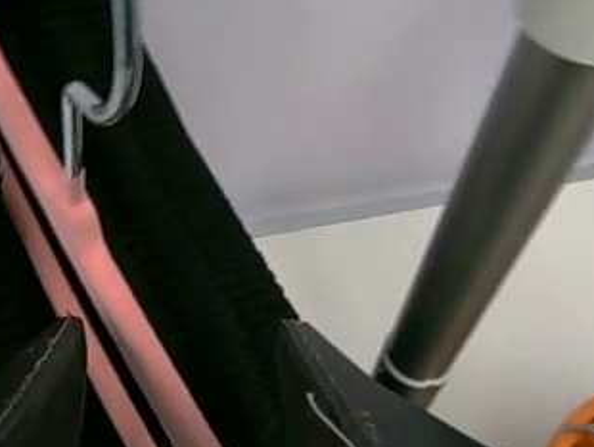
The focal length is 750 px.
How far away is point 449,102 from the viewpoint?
66.4 cm

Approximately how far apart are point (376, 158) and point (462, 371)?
0.201 m

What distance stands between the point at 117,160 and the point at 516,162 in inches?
4.02

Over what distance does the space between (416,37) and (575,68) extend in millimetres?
479

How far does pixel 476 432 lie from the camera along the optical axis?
0.608 m

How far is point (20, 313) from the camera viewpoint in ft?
0.575

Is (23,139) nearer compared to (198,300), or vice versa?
(23,139)

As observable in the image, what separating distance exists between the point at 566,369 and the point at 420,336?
0.497 meters

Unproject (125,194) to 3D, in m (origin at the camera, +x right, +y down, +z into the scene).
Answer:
(-0.046, -0.008, 0.197)

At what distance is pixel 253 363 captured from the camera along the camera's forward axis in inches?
7.77

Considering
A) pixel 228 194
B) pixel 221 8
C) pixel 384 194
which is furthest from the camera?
pixel 384 194

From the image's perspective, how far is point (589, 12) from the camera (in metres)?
0.113

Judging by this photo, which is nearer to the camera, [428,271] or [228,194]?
[428,271]

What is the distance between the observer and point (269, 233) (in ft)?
2.302

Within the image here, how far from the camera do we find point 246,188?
67.1cm

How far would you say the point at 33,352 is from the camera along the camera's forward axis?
4.65 inches

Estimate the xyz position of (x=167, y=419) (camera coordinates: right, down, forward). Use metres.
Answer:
(-0.027, 0.041, 0.153)

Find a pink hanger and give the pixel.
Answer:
(83, 261)
